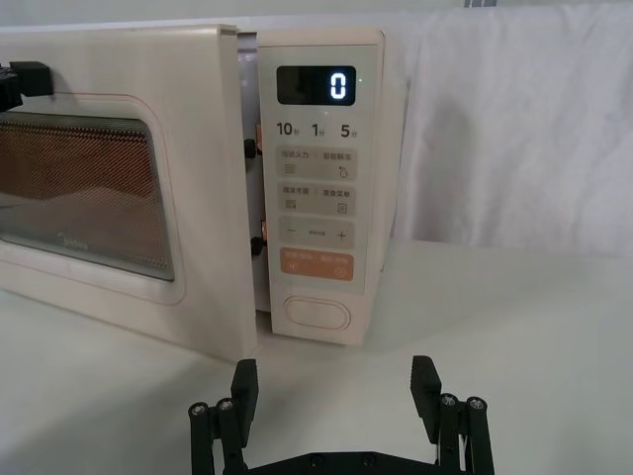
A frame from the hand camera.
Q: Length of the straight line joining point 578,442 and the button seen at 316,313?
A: Point 578,442 and the button seen at 316,313 sit about 8.0 inches from each other.
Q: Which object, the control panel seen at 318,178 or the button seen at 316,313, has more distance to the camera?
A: Between the control panel seen at 318,178 and the button seen at 316,313, the one lying at greater depth is the button.
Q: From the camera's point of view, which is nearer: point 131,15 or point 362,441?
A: Between point 131,15 and point 362,441, the lens is nearest to point 362,441.
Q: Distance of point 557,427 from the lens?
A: Relative to the camera, point 557,427 sits at a depth of 10.7 inches.
